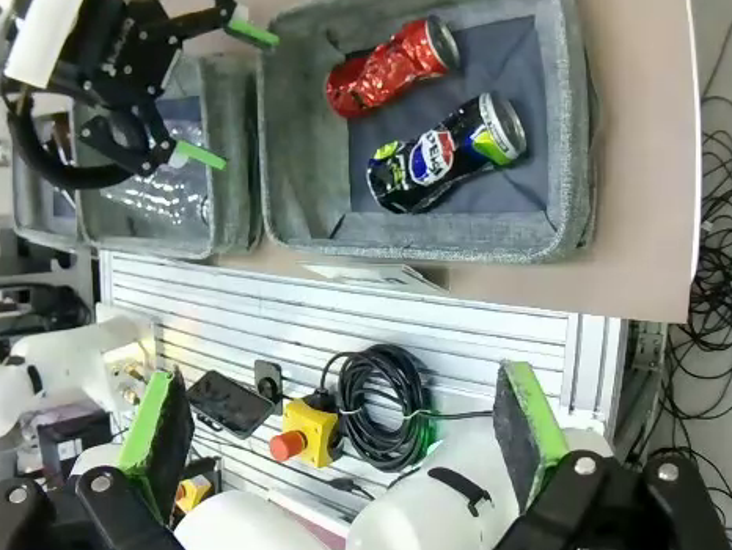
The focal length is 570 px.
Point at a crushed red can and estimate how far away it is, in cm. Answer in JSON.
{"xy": [423, 49], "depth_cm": 44.2}
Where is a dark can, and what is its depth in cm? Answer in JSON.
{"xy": [481, 135], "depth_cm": 41.9}
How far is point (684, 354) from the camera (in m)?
1.103
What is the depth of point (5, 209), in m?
2.533
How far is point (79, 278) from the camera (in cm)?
237.8
